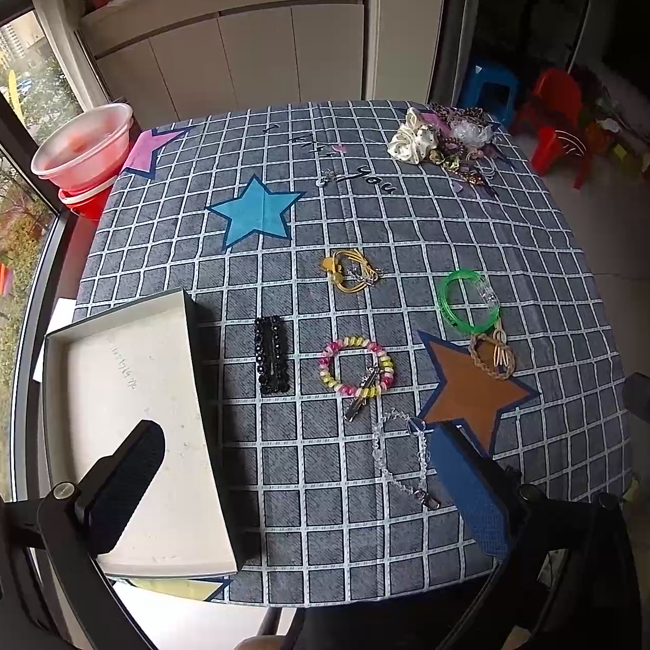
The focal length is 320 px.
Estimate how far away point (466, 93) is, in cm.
101.1
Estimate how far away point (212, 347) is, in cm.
33.7
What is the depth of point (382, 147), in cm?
43.9
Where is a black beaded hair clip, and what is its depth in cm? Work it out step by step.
Location: (270, 339)
Endpoints: (268, 317), (273, 393)
Size in the image = sqrt((273 - 268)^2 + (393 - 317)^2) = 76 px
Actual size: about 8.1 cm
Distance = focal length * actual size / size in the image = 320 * 8.1 / 76 = 34.1 cm
